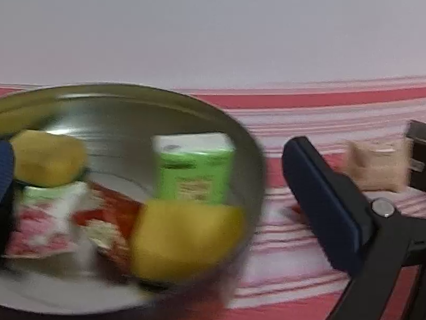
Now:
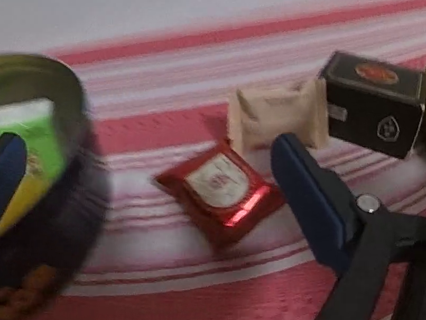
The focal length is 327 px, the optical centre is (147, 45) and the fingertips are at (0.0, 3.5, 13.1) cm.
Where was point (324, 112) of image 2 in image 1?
[408, 165]
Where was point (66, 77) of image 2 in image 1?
[219, 117]
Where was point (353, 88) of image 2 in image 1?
out of view
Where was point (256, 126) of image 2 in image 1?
[363, 172]
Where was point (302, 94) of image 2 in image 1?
[396, 149]
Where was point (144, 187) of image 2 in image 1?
[275, 217]
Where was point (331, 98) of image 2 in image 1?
[414, 153]
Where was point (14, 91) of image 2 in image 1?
[137, 123]
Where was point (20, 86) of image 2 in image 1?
[148, 119]
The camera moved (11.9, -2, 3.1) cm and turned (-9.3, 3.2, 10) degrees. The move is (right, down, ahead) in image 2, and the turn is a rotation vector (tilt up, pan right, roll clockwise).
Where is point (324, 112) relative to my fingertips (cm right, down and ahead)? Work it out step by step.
Match in image 1: (408, 165)
Lens distortion: too large to triangulate
Depth ≈ 20.9 cm
Right of the camera ≈ 12.8 cm
Down from the camera ≈ 4.9 cm
From the fingertips = (right, down, depth) - fingertips = (12.8, 4.9, 20.9) - (0.0, 3.5, 13.1) = (12.8, 1.4, 7.8) cm
Would the fingertips close on that exact spot? no
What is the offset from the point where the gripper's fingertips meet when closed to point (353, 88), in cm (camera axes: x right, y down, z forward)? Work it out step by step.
Match in image 1: out of view, so can't triangulate
Depth ≈ 19.3 cm
Right of the camera ≈ 14.3 cm
Down from the camera ≈ 3.0 cm
From the fingertips = (right, down, depth) - fingertips = (14.3, 3.0, 19.3) - (0.0, 3.5, 13.1) = (14.3, -0.5, 6.2) cm
Would the fingertips close on that exact spot? no
